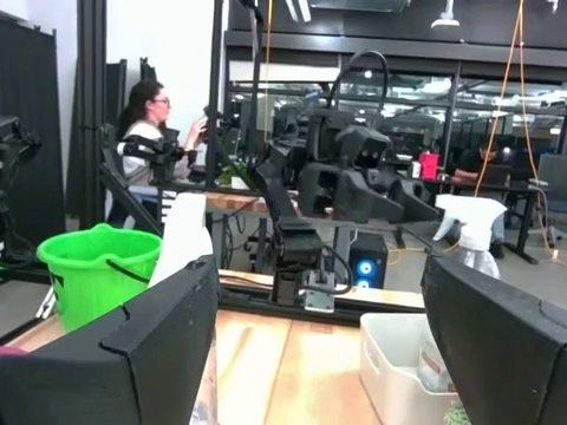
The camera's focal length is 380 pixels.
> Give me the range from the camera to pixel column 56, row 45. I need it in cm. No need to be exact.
It's roughly 311 cm from the lens.
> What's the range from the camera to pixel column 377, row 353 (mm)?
I'd estimate 442 mm.
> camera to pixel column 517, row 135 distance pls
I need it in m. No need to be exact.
4.41 m.
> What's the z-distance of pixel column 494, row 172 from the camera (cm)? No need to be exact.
I'd estimate 386 cm.
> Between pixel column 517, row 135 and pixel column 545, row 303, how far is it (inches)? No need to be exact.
About 204 in, straight-line.
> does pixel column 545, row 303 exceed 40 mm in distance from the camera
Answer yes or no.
Yes.
